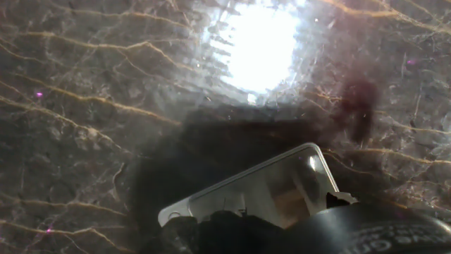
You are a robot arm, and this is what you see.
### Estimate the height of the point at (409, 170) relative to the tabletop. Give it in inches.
about 0.0 inches

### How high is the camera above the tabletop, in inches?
about 9.1 inches

